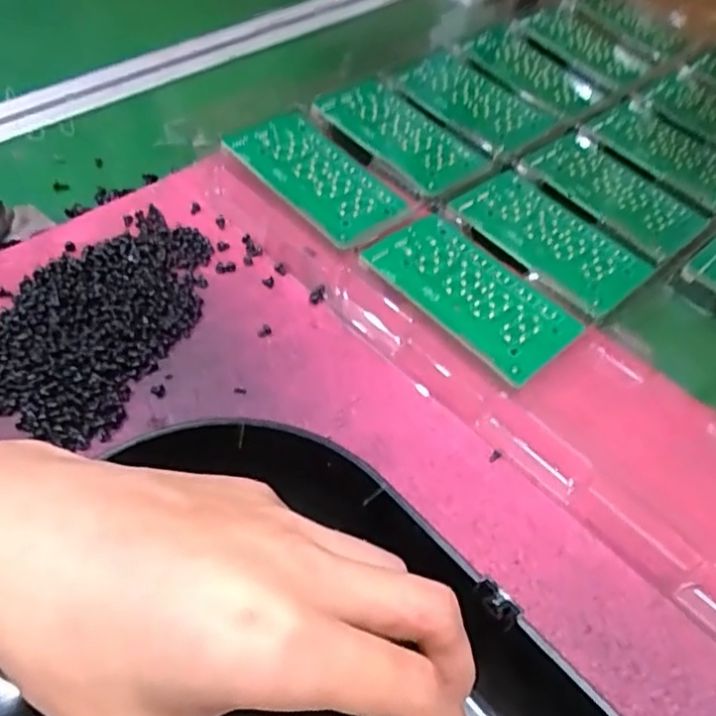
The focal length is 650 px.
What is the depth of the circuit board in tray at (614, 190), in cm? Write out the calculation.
Opposite edges: (542, 147), (687, 244)
Physical size: about 10.7 cm
Size in pixels = sqrt((687 - 542)^2 + (244 - 147)^2) = 174 px
Depth = focal length * physical size / size in pixels = 650 * 10.7 / 174 = 40.0 cm
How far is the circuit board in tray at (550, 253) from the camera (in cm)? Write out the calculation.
Opposite edges: (475, 186), (626, 294)
Physical size: about 10.4 cm
Size in pixels = sqrt((626 - 475)^2 + (294 - 186)^2) = 186 px
Depth = focal length * physical size / size in pixels = 650 * 10.4 / 186 = 36.3 cm
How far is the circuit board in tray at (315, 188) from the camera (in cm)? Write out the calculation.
Opposite edges: (256, 124), (380, 232)
Physical size: about 9.3 cm
Size in pixels = sqrt((380 - 256)^2 + (232 - 124)^2) = 164 px
Depth = focal length * physical size / size in pixels = 650 * 9.3 / 164 = 36.9 cm
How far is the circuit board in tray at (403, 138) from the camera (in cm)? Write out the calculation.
Opposite edges: (335, 93), (463, 184)
Physical size: about 10.0 cm
Size in pixels = sqrt((463 - 335)^2 + (184 - 93)^2) = 157 px
Depth = focal length * physical size / size in pixels = 650 * 10.0 / 157 = 41.4 cm
